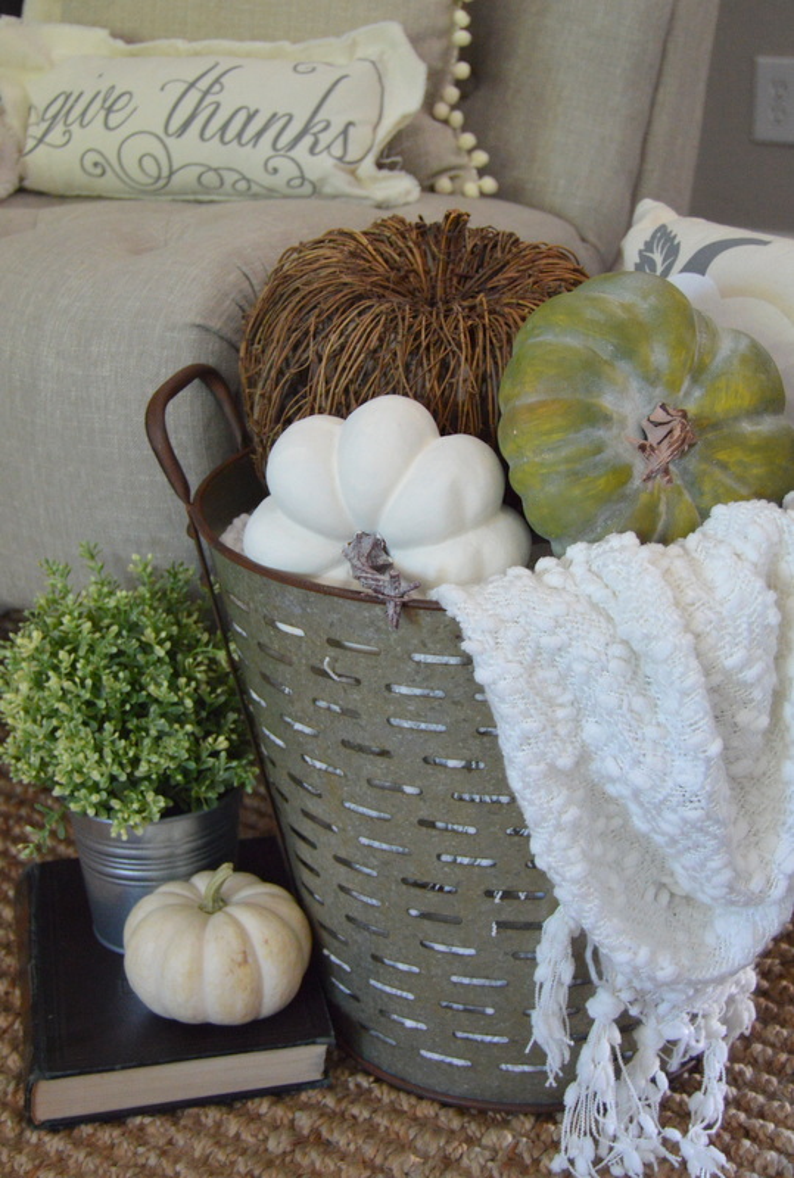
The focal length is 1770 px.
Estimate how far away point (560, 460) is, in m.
0.868
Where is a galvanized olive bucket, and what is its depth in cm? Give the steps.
Position in the image: (389, 813)
Edges: (195, 365), (513, 1108)
Size in the image = sqrt((513 - 195)^2 + (1108 - 365)^2) = 808 px
Physical size: about 42.5 cm
Distance = focal length * physical size / size in the image = 1770 * 42.5 / 808 = 93.1 cm
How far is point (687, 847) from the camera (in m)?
0.847
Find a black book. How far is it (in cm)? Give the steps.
Position in the image: (124, 1032)
Edges: (21, 982), (324, 1071)
Size in the image = sqrt((324 - 21)^2 + (1071 - 982)^2) = 316 px
Physical size: about 17.7 cm
Distance = focal length * physical size / size in the image = 1770 * 17.7 / 316 = 99.1 cm
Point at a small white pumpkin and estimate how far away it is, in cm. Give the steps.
Position in the image: (385, 498)
Edges: (267, 483), (520, 516)
Size in the image = sqrt((520 - 267)^2 + (516 - 483)^2) = 255 px
Physical size: about 12.9 cm
Distance = focal length * physical size / size in the image = 1770 * 12.9 / 255 = 89.5 cm
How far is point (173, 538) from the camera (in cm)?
113.2
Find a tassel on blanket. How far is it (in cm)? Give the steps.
Position in the image: (554, 991)
Edges: (550, 1084), (557, 909)
Size in the image = sqrt((557 - 550)^2 + (1084 - 909)^2) = 175 px
Physical size: about 9.0 cm
Distance = focal length * physical size / size in the image = 1770 * 9.0 / 175 = 91.0 cm
